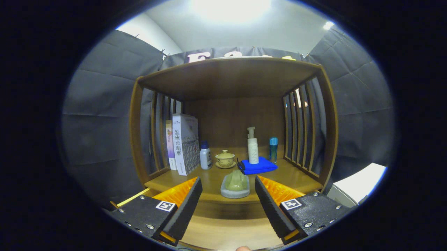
What depth does the camera see the blue bottle seen at x=273, y=149 at? Answer in centimetres. Answer: 44 centimeters
Roughly how far is the folded blue cloth seen at x=257, y=165 from the blue bottle seen at x=273, y=149 in the actual scene? Answer in centimetres. Answer: 11 centimeters
The grey dish seen at x=235, y=194 vs the point at x=210, y=83: is the first one farther from the camera? Answer: no
Which of the wooden countertop seen at x=168, y=181 and the point at x=209, y=206 is at the greater distance from the camera? Answer: the wooden countertop seen at x=168, y=181
How far apart are the wooden countertop seen at x=168, y=181 and the grey dish seen at x=235, y=194 in real space, point to point? Answer in centimetres. Answer: 22 centimeters
Quick one: depth of the folded blue cloth seen at x=257, y=165? Answer in centimetres. Answer: 40 centimeters
